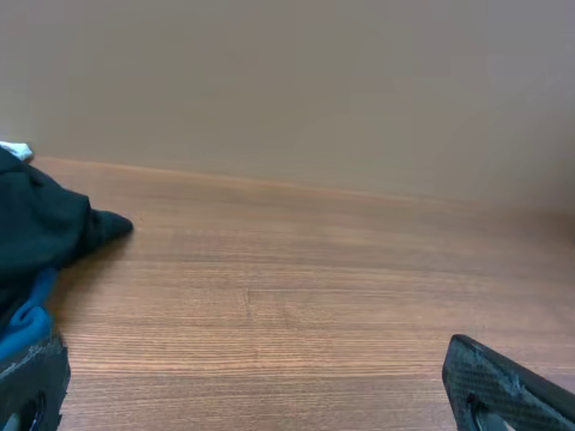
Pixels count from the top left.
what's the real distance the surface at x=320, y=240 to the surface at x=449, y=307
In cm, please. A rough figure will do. 17 cm
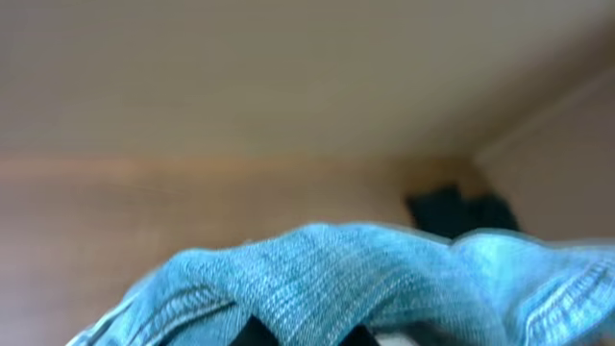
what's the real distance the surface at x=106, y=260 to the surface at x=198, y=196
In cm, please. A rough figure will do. 17 cm
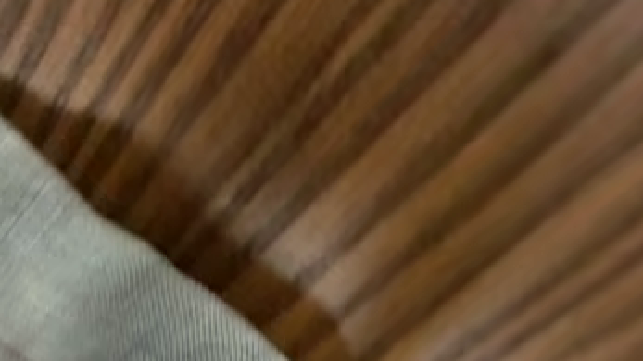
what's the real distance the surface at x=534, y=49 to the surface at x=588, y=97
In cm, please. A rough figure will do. 1 cm
